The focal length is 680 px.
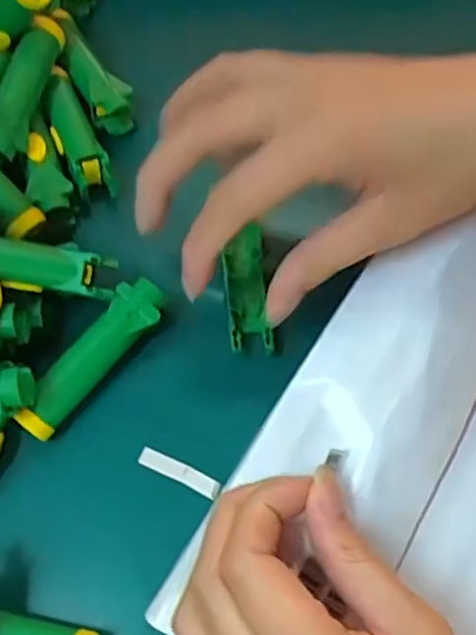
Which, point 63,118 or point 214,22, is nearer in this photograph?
point 63,118

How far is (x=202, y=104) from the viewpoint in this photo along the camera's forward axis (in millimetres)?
257

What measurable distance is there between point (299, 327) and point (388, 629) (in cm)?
13.4

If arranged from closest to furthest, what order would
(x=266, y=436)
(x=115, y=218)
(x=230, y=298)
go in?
(x=266, y=436), (x=230, y=298), (x=115, y=218)

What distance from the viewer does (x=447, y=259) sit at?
0.269 meters

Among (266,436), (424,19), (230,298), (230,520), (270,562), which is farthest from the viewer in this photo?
(424,19)

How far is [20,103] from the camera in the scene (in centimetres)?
33.3

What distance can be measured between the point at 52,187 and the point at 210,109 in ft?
0.348

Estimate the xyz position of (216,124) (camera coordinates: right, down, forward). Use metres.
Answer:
(-0.008, -0.070, 0.252)

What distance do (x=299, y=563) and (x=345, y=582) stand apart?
0.034 metres

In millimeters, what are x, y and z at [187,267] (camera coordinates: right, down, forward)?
(-19, -19, 263)

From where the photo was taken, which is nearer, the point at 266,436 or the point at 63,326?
the point at 266,436

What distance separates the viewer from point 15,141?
32.6 cm

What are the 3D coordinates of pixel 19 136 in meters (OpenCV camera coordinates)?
(-0.103, -0.085, 0.327)

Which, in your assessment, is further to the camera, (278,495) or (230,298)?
(230,298)

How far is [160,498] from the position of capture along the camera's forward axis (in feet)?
0.958

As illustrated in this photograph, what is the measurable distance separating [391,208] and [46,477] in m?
0.180

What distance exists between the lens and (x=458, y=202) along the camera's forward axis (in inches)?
9.57

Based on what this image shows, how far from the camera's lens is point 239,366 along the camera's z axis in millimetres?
305

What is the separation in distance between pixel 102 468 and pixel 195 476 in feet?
0.136

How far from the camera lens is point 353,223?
0.253m

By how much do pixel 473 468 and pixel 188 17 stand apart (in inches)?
12.83

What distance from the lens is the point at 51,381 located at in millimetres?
288
